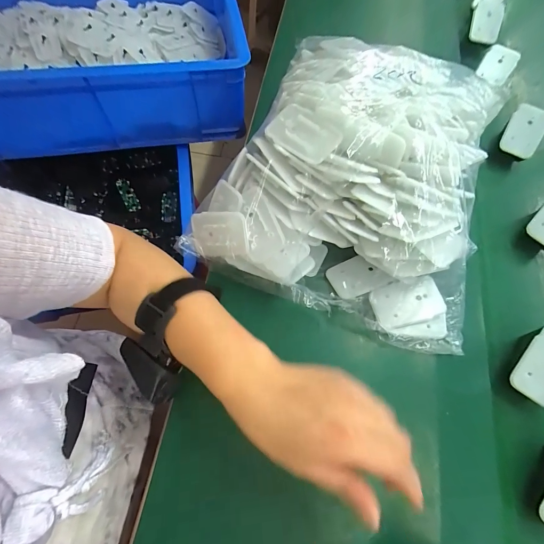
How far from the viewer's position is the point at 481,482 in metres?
0.284

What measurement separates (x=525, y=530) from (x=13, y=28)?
0.953m

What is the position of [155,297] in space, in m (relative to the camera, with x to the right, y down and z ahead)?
(-0.098, 0.021, 0.251)

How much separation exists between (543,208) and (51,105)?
2.128 feet

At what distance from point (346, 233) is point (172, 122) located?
38.1cm

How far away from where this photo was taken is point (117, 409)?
325 mm

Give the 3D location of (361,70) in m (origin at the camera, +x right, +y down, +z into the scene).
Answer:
(0.089, -0.200, 0.297)

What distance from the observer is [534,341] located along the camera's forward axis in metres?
0.278

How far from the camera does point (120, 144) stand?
502 millimetres

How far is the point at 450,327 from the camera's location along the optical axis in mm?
290

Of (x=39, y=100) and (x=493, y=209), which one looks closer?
(x=493, y=209)

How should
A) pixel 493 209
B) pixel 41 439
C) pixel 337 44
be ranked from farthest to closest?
pixel 493 209 > pixel 337 44 > pixel 41 439

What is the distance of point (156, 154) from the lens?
1.956 ft

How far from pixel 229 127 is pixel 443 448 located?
0.549 metres

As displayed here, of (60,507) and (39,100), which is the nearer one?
(60,507)

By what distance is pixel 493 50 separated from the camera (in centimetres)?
40.4

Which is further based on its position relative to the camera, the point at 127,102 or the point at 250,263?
the point at 127,102

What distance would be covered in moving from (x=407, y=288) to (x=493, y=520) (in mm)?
220

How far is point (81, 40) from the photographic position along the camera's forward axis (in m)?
0.499

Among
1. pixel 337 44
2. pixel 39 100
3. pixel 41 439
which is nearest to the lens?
pixel 41 439

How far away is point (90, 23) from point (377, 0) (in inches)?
24.10

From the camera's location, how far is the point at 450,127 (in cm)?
30.4

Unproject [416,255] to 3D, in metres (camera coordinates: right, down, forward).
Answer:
(0.130, -0.015, 0.268)
